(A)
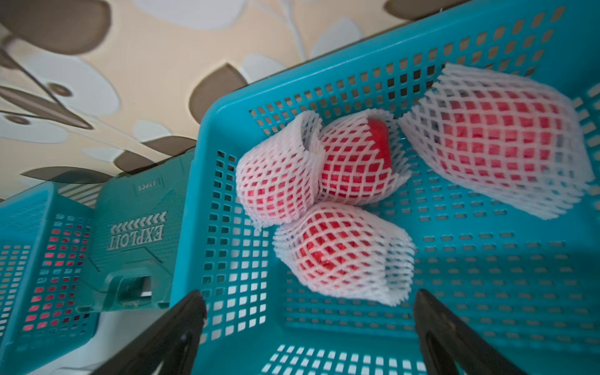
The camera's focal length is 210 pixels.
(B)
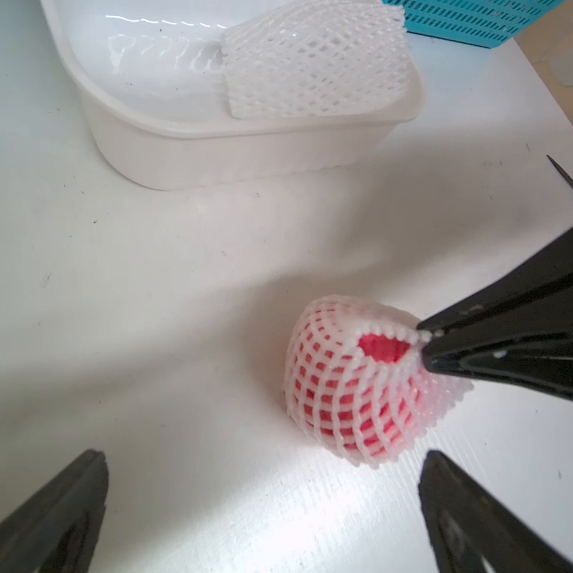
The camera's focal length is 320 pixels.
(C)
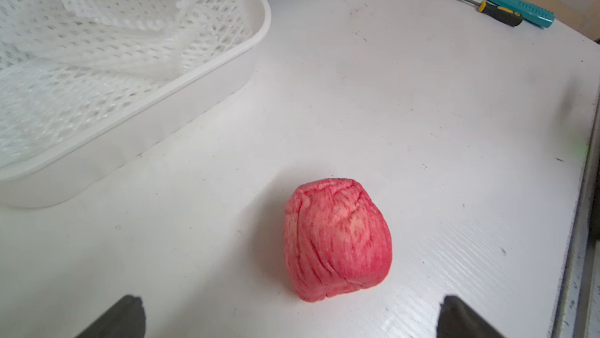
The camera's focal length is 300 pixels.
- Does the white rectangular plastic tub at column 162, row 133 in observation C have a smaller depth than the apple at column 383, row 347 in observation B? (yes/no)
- no
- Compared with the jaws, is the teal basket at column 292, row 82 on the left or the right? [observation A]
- left
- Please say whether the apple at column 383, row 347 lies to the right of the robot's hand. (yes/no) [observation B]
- yes
